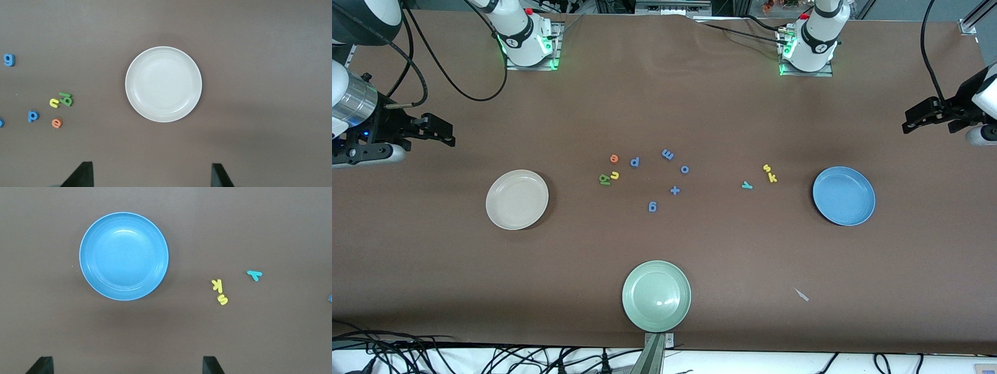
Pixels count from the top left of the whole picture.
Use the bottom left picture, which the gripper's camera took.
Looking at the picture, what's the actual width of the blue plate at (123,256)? 198mm
